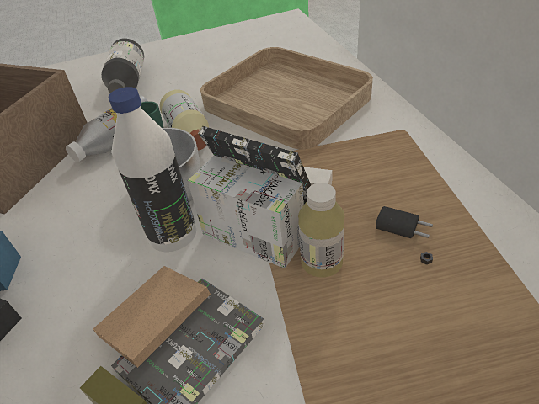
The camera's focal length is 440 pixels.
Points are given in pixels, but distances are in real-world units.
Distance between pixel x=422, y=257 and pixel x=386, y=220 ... 62 mm
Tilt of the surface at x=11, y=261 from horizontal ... 90 deg
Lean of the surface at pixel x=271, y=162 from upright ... 22 deg
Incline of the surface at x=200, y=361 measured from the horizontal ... 0 deg
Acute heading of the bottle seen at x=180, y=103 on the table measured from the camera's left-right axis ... 65 deg
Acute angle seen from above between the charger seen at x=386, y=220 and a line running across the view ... 27 deg
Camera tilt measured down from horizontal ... 43 deg
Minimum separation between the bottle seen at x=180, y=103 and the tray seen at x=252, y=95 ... 20 mm
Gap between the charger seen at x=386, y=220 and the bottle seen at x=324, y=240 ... 58 mm
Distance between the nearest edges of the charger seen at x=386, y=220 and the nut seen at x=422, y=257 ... 20 mm
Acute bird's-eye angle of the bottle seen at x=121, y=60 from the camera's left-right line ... 85 deg
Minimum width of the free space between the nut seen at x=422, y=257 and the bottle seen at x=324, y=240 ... 91 mm
